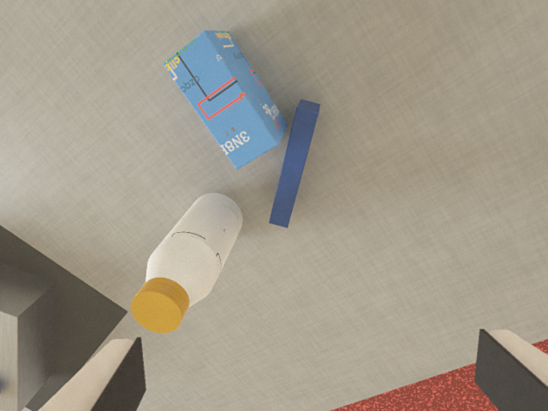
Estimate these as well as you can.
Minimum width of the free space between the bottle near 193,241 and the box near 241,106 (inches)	2
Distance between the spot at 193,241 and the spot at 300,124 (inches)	4
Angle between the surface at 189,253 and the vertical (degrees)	20
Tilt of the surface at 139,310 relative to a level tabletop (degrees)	0
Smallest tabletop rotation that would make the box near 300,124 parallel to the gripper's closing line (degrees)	77
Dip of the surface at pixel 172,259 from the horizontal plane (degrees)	68
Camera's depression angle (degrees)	64
